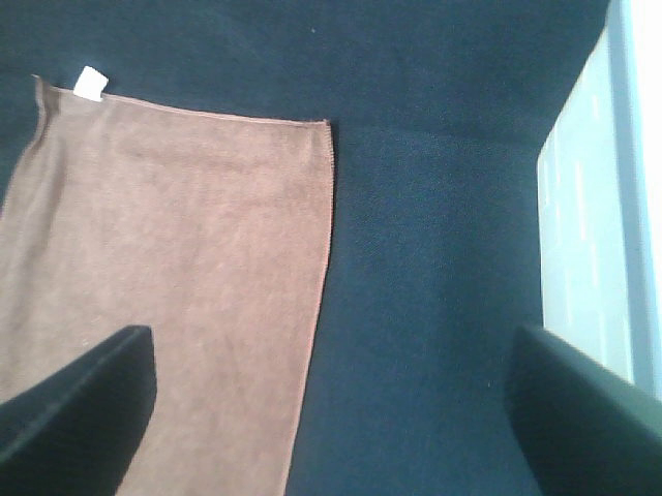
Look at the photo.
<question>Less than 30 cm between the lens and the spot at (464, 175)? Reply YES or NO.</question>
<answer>NO</answer>
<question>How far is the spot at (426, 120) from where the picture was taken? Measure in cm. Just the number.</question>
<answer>45.5</answer>
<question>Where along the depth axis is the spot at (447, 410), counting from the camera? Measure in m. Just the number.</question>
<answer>0.403</answer>
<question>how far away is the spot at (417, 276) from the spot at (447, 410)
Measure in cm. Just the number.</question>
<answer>10.6</answer>
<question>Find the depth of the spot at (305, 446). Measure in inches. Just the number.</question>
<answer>16.1</answer>
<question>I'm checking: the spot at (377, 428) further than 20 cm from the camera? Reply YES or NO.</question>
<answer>YES</answer>
